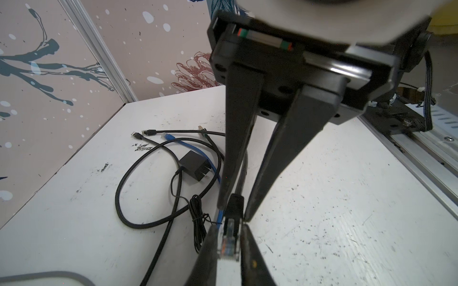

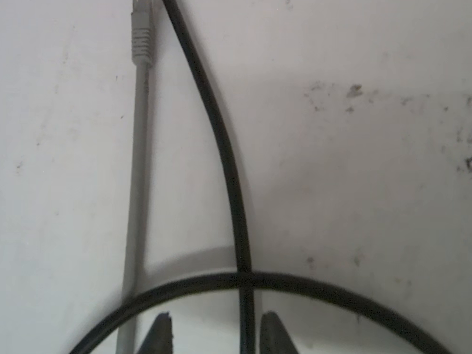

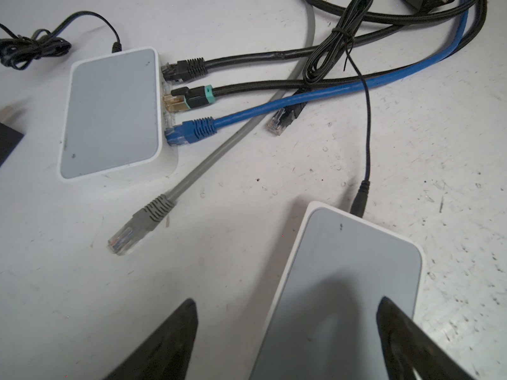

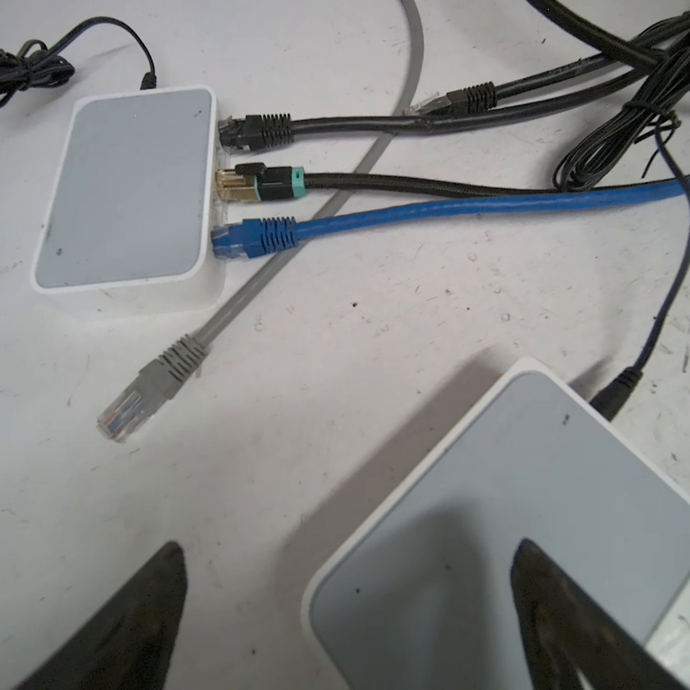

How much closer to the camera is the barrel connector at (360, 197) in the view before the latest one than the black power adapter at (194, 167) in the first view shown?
14.5 cm
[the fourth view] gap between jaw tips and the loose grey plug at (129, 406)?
9.8 cm
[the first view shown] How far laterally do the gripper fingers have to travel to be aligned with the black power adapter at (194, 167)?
left: 5.6 cm
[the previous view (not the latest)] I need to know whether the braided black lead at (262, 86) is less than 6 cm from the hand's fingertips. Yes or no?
no
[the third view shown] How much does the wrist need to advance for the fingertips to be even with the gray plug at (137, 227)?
5.4 cm
